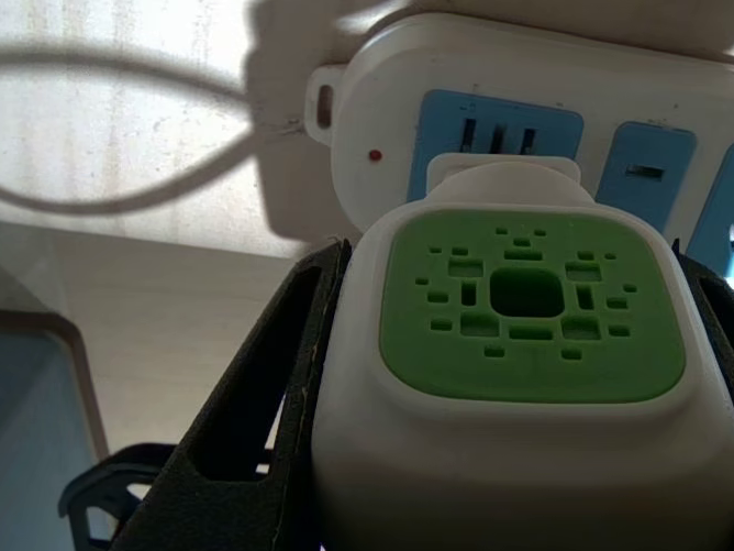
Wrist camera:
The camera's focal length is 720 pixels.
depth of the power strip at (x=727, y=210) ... 6.2 in
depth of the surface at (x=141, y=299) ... 49.9 in
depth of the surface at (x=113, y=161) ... 7.9 in
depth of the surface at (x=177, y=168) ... 7.9 in
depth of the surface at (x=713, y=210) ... 6.2 in
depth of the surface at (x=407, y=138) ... 6.2 in
